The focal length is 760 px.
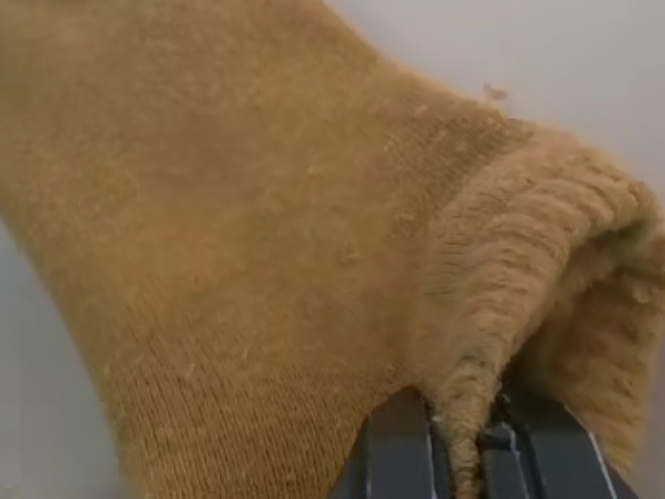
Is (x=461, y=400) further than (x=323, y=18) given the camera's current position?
No

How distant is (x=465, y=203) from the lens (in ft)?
0.322

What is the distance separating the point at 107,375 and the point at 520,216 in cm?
6.4

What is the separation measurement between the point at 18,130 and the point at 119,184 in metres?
0.028

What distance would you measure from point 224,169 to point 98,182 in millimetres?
23

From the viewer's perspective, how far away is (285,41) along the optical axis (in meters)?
0.139

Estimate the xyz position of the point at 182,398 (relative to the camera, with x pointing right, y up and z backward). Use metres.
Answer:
(-0.021, -0.021, -0.105)

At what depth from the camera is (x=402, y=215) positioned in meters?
0.111

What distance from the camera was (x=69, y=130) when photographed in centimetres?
14.2

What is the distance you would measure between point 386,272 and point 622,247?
3.2cm

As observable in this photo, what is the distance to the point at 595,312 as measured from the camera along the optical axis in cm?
9.3

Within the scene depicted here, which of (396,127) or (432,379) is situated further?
(396,127)

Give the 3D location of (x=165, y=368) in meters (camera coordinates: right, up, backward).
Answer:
(-0.024, -0.017, -0.108)

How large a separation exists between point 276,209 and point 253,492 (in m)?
0.045

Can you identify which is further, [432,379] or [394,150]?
[394,150]

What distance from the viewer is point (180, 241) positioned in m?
0.122

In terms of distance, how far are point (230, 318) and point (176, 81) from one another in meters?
0.051

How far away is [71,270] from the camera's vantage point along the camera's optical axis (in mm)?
126

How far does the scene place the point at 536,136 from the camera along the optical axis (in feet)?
0.346

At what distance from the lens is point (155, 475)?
9.9cm

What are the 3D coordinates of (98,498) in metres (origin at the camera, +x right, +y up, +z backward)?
(-0.040, -0.042, -0.127)
